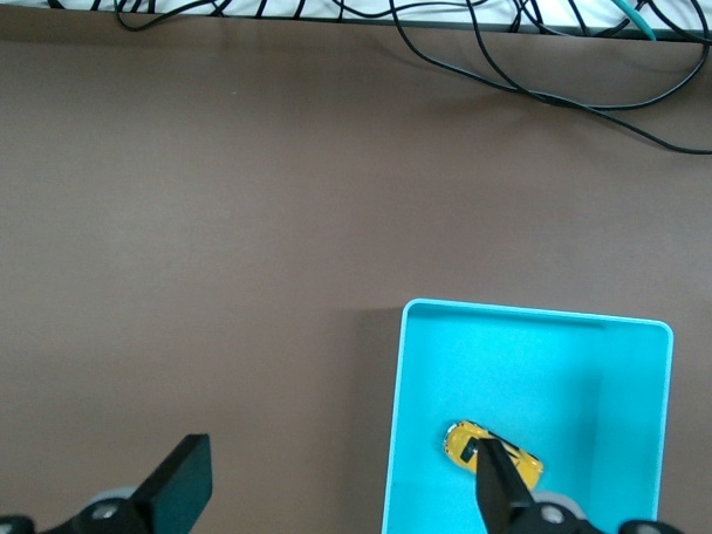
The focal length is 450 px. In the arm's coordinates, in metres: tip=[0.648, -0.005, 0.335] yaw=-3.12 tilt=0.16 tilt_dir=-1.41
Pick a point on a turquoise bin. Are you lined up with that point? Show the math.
Turquoise bin: pixel (570, 385)
Spot straight below the gripper: (372, 349)
Offset right in the picture ≈ 0.217 m
Offset up in the picture ≈ -0.044 m
Picture right, in the arm's axes = (cos(yaw), sin(yaw)) = (cos(-3.12), sin(-3.12)) = (-1.000, -0.022)
Picture up, in the arm's axes = (-sin(yaw), cos(yaw)) = (0.022, -1.000)
Move = offset right · picture right + offset up · picture up = 0.217 · (-1.000, -0.022) + (-0.044) · (0.022, -1.000) = (-0.218, 0.039) m
Goal = tip + move = (0.648, -0.005) + (-0.218, 0.039) = (0.430, 0.034) m
Length of the move = √((-0.218)² + 0.039²) = 0.221 m
Lined up (within 0.02 m)? 0.221 ≥ 0.02, so no
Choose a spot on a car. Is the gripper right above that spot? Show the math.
Car: pixel (464, 433)
Spot straight below the gripper: (372, 349)
Offset right in the picture ≈ 0.095 m
Offset up in the picture ≈ -0.087 m
Picture right, in the arm's axes = (cos(yaw), sin(yaw)) = (cos(-3.12), sin(-3.12)) = (-1.000, -0.022)
Picture up, in the arm's axes = (-sin(yaw), cos(yaw)) = (0.022, -1.000)
Move = offset right · picture right + offset up · picture up = 0.095 · (-1.000, -0.022) + (-0.087) · (0.022, -1.000) = (-0.097, 0.085) m
Goal = tip + move = (0.648, -0.005) + (-0.097, 0.085) = (0.551, 0.080) m
Length of the move = √((-0.097)² + 0.085²) = 0.129 m
Lined up (within 0.02 m)? 0.129 ≥ 0.02, so no
